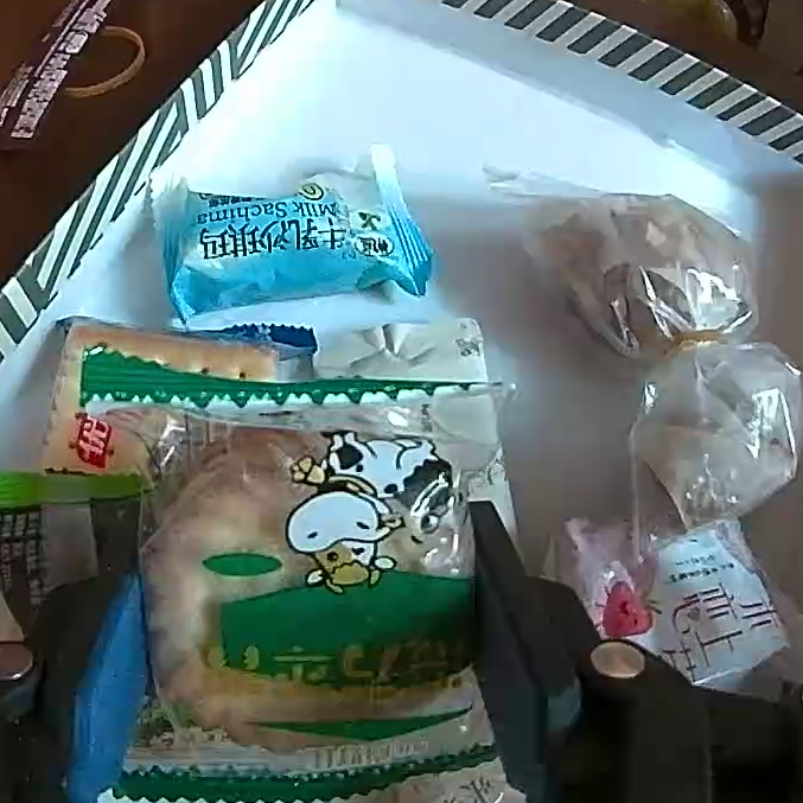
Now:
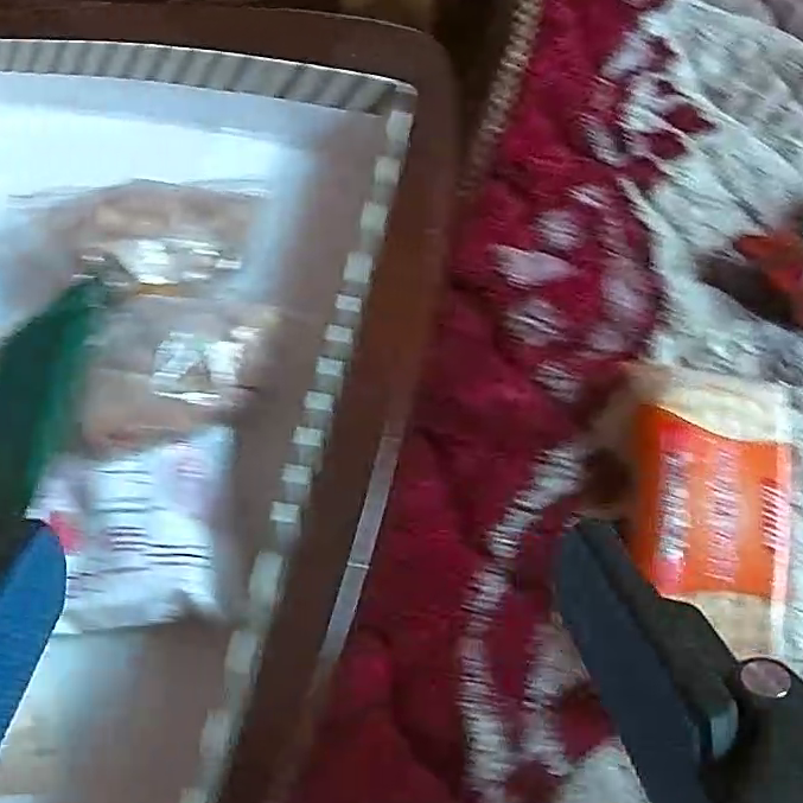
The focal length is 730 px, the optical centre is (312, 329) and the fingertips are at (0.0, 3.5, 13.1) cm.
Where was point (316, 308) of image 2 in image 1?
out of view
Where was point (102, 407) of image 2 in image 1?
[693, 475]
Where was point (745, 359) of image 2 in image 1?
out of view
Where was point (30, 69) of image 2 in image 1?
[451, 2]
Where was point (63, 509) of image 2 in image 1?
[623, 578]
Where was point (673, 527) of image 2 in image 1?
out of view
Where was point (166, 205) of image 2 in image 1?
[683, 229]
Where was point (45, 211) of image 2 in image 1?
[537, 201]
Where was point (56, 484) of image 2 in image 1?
[599, 549]
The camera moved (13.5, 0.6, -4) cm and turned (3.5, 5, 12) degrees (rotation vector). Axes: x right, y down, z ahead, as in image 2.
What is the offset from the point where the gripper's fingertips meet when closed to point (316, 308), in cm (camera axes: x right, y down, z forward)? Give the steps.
Match in image 1: out of view, so can't triangulate
Depth ≈ 25.2 cm
Right of the camera = (x - centre x) * depth / focal length = (316 - 312) * 25.2 / 730 = 0.1 cm
Down from the camera = (y - centre y) * depth / focal length = (308 - 329) * 25.2 / 730 = -0.7 cm
Offset = (right, down, depth) - fingertips = (0.1, -0.7, 25.2) - (0.0, 3.5, 13.1) = (0.1, -4.2, 12.1) cm
Would the fingertips close on that exact spot? no
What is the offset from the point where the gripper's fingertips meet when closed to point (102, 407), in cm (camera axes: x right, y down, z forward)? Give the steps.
Match in image 1: (693, 475)
Lens distortion: significant, but it mostly cancels in the depth
Corrected for the turn = (693, 475) rotated by (-3.5, -5, -12) degrees = (645, 441)
Shift in x = 645 - 102 = 543 px
Pixels from centre = 645 - 312 = 333 px
Depth = (focal length * move right - pixels from centre * move ahead) / shift = (730 * 13.5 - 333 * (-4)) / 543 = (9855 - (-1332)) / 543 = 11187 / 543 = 20.6 cm
Right of the camera ≈ -6.1 cm
Down from the camera ≈ 2.3 cm
Offset = (right, down, depth) - fingertips = (-6.1, 2.3, 20.6) - (0.0, 3.5, 13.1) = (-6.1, -1.2, 7.5) cm
Would the fingertips close on that exact spot? no
